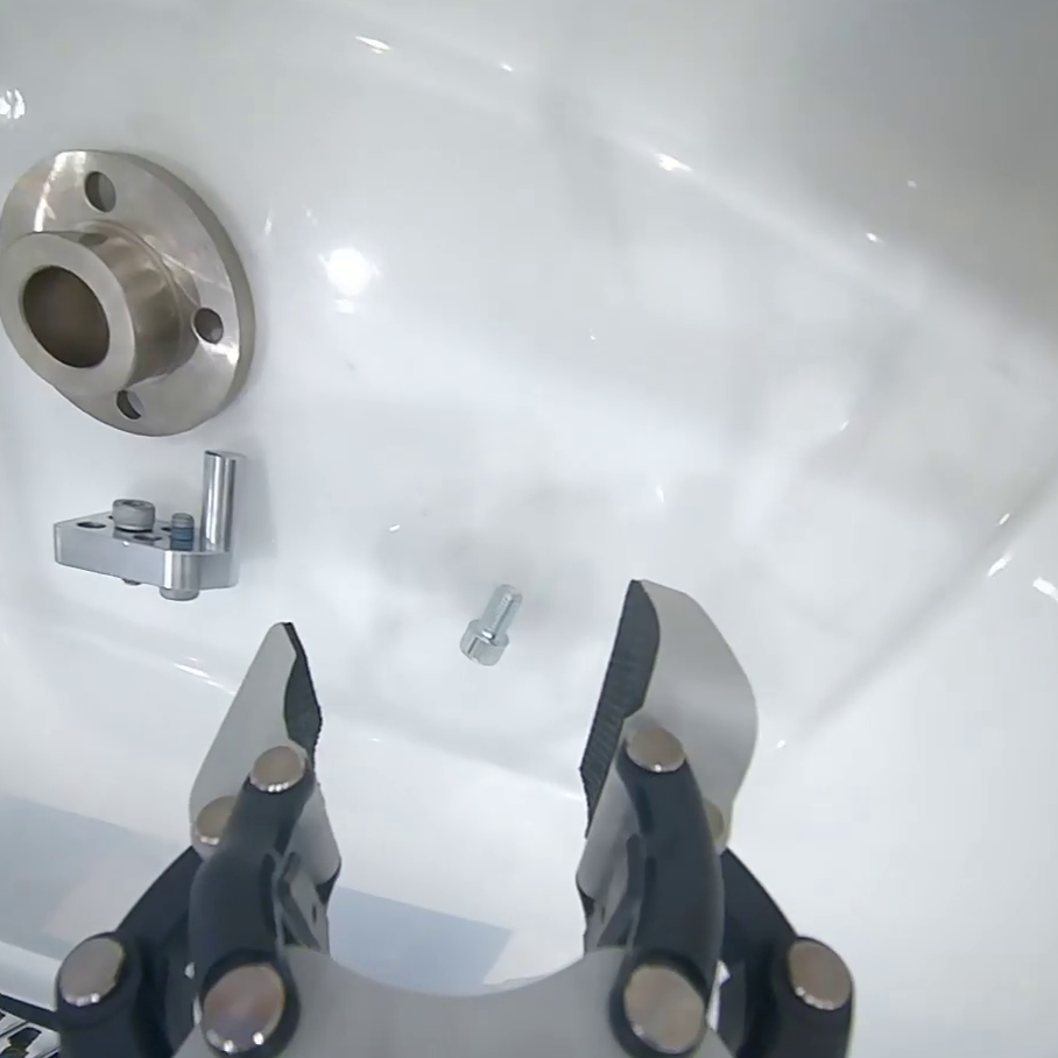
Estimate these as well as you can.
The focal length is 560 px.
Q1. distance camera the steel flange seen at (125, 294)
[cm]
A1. ~10.7 cm.

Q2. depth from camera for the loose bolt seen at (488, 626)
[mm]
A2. ~166 mm.

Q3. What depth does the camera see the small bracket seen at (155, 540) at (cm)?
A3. ~15.0 cm.

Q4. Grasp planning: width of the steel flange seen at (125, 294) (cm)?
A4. ~6.3 cm.

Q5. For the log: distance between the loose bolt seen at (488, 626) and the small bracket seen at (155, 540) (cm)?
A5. ~9.5 cm.

